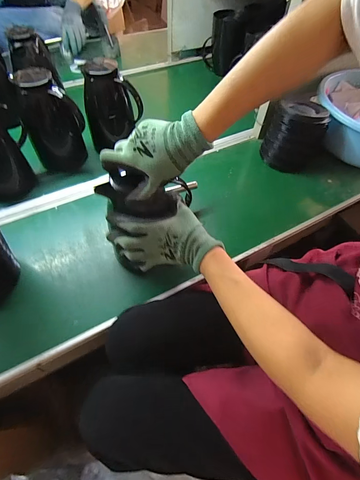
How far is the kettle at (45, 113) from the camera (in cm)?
66.0
